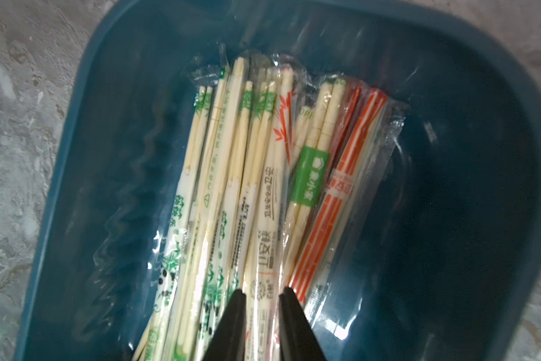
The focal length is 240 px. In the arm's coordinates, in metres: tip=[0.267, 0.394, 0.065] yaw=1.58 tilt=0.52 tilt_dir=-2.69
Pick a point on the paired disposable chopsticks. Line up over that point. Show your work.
Paired disposable chopsticks: pixel (268, 215)
Going straight down, the gripper lands at: (279, 274)
Gap right in the picture ≈ -0.006 m
Gap up in the picture ≈ 0.028 m
Picture right, in the arm's axes = (cos(yaw), sin(yaw)) = (cos(1.58), sin(1.58)) = (-0.009, 1.000)
Picture up, in the arm's axes = (-sin(yaw), cos(yaw)) = (-1.000, -0.009)
Move = gap right * picture right + gap up * picture up = -0.006 * (-0.009, 1.000) + 0.028 * (-1.000, -0.009) = (-0.028, -0.006) m
Target = tip + move = (0.267, 0.394) + (-0.028, -0.006) = (0.239, 0.388) m
Distance to move = sqrt((-0.028)^2 + (-0.006)^2) = 0.029 m
Lined up to begin with (within 0.02 m)? 0.029 >= 0.02, so no
